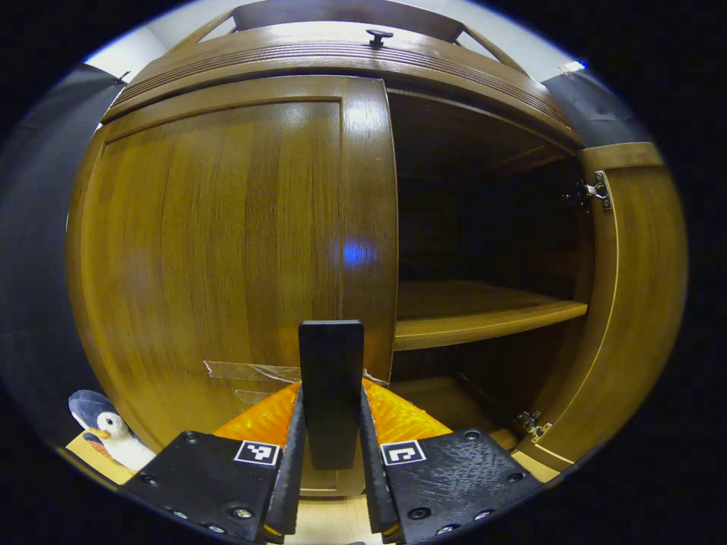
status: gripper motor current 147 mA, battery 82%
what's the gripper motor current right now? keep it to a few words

147 mA

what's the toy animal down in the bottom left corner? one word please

penguin

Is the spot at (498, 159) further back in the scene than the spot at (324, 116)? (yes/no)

yes

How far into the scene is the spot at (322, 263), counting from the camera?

Measured from the camera, the spot at (322, 263) is 13.2 cm away.

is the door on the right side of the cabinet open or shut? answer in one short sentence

the right door is open.

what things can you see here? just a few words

wooden cabinet, plush toy, gripper, clear tape

